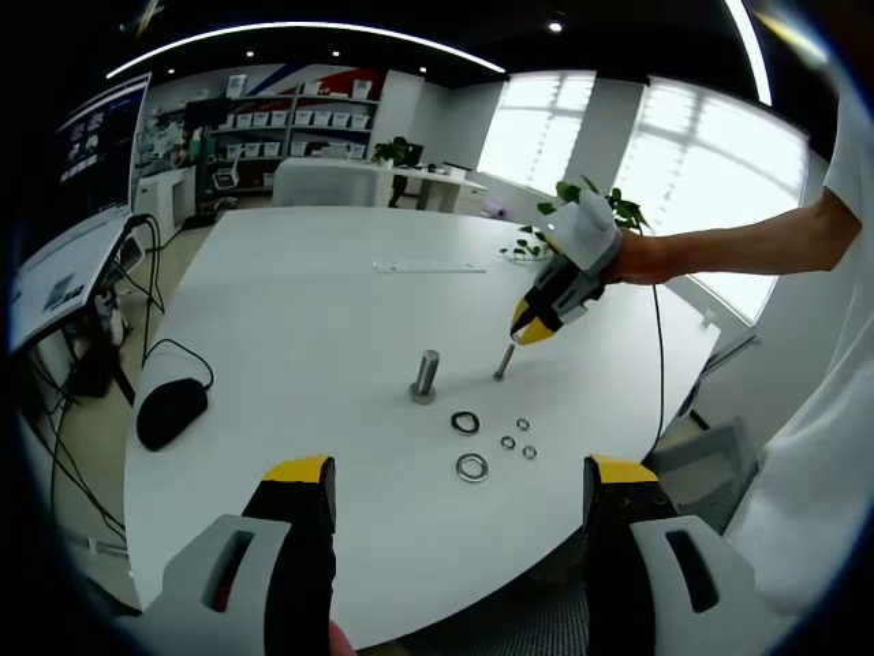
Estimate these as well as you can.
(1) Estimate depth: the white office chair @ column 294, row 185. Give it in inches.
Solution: 34.6 inches
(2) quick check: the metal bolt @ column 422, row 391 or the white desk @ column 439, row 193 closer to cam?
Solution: the metal bolt
